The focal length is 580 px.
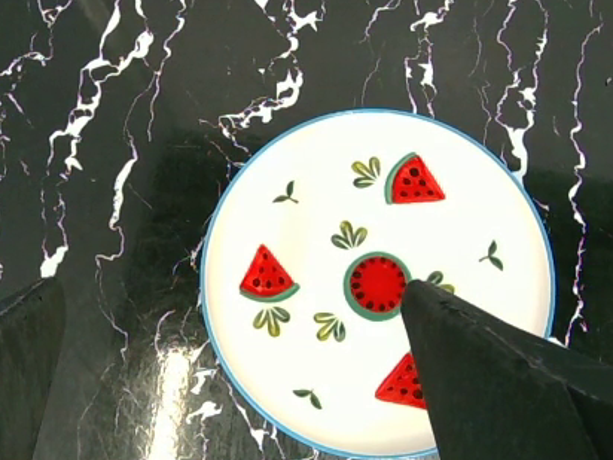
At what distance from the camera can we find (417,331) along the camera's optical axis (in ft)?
0.476

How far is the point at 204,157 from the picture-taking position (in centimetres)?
37.7

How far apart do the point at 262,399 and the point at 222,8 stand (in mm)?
260

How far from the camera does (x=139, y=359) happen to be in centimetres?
35.5

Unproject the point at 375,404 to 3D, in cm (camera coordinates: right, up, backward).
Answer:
(4.0, -10.2, -34.6)

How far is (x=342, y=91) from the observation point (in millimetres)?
386

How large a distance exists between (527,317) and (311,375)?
0.129 m

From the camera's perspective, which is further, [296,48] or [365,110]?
[296,48]

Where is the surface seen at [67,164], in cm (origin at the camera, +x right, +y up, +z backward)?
(-16.0, 4.4, -37.4)

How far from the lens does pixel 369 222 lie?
36.5 centimetres

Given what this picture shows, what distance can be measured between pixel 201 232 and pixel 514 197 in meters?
0.191

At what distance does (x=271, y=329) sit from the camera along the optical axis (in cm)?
35.1

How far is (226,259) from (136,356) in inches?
3.31

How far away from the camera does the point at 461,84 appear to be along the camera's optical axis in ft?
1.274

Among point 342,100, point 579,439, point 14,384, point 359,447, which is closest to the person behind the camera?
point 579,439

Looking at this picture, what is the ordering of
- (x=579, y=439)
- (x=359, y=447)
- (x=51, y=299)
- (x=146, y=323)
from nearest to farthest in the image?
(x=579, y=439) < (x=51, y=299) < (x=359, y=447) < (x=146, y=323)

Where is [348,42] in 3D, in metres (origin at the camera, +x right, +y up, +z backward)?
(0.028, 0.126, -0.392)

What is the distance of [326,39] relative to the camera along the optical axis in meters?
0.392

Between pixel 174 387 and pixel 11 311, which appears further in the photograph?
pixel 174 387

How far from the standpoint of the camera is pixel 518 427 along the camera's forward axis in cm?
9.5

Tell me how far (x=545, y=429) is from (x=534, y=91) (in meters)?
0.343

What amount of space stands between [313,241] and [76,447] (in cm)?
19.4

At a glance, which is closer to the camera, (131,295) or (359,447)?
(359,447)
